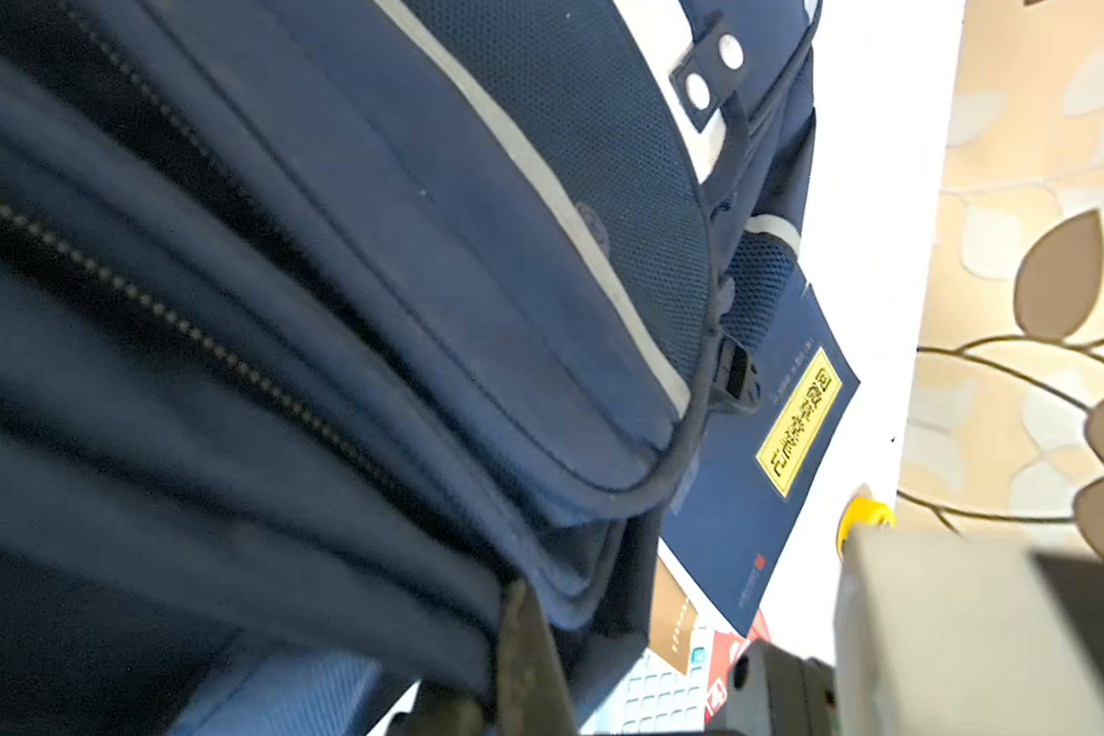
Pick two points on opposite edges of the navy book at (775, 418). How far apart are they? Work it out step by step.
True span ~ 17.9 cm
Edge pixels: (700, 589), (821, 314)
Span in pixels = sqrt((821 - 700)**2 + (589 - 314)**2) = 300 px
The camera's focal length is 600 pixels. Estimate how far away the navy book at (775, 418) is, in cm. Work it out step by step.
Distance = focal length * true span / span in pixels = 600 * 17.9 / 300 = 35.8 cm
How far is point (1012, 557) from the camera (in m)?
0.072
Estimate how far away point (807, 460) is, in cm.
35.9
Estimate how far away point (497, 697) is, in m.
0.073
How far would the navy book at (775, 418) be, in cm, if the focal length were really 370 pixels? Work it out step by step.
Distance = focal length * true span / span in pixels = 370 * 17.9 / 300 = 22.1 cm
